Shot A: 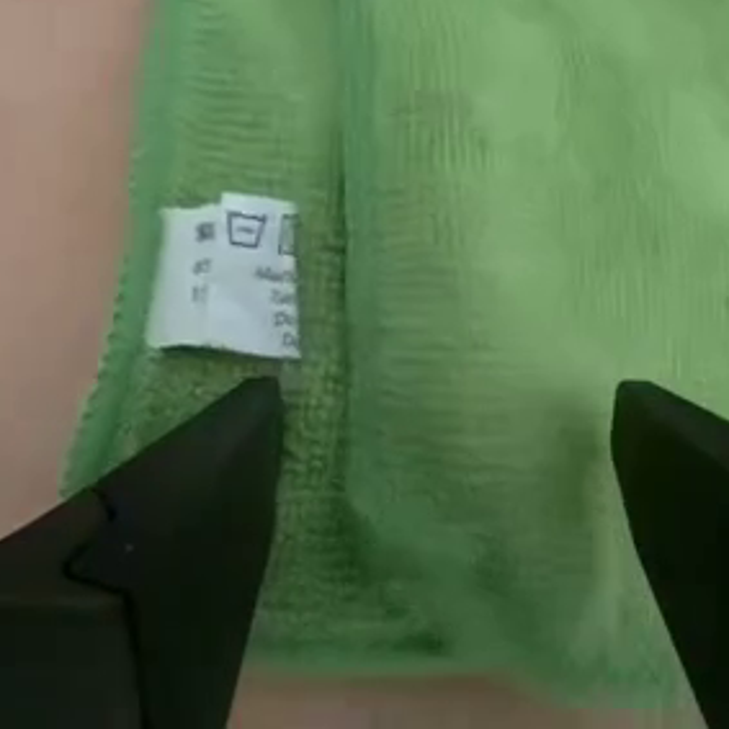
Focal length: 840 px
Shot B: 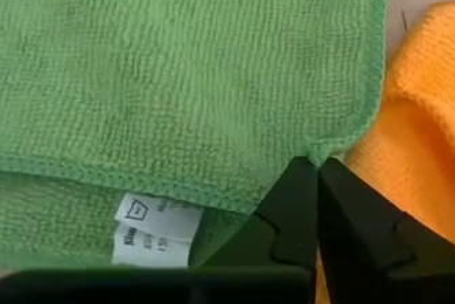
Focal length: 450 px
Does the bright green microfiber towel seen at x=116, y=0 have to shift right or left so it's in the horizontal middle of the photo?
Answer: right
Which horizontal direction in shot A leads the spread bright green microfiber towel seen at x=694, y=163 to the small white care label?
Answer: left
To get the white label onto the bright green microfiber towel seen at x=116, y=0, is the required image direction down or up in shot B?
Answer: up
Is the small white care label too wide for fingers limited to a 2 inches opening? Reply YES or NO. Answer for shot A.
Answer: NO
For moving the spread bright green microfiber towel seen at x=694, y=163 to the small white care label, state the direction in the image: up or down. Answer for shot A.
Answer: down
